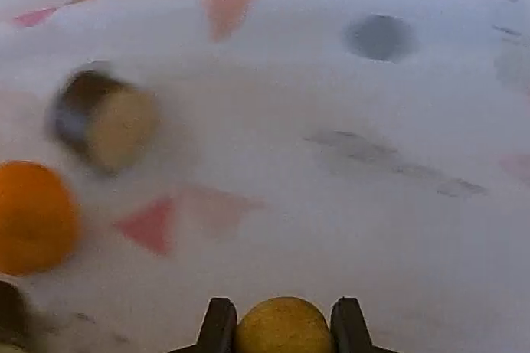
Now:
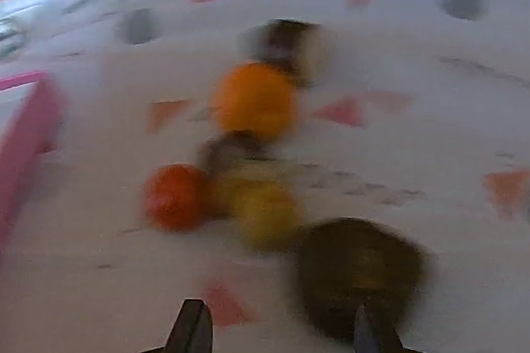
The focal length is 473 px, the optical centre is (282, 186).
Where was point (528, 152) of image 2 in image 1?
[420, 331]
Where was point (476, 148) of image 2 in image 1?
hidden
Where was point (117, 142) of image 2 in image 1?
out of view
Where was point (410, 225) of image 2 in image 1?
out of view
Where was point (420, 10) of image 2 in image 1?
[313, 42]
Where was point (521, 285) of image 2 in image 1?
out of view
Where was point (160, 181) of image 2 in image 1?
out of view
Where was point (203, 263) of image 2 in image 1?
out of view
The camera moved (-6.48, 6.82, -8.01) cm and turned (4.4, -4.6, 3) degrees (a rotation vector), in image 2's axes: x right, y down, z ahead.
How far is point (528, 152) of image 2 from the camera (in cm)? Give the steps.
In image 1: (420, 331)
Lens distortion: too large to triangulate
Depth ~ 20.8 cm
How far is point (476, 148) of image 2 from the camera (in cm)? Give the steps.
In image 1: hidden, so can't triangulate
Depth ~ 21.6 cm
